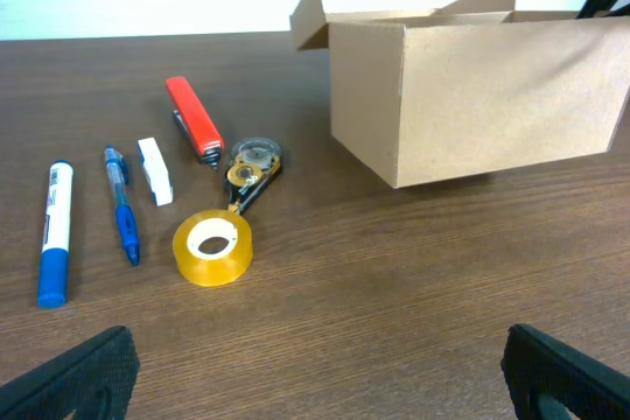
| width (the yellow tape roll) | 2.0 in |
| camera range to the yellow tape roll | 9.8 in |
| the white-and-blue marker depth (from camera) | 9.5 in |
| measured depth of the blue pen at (112, 158) | 12.8 in |
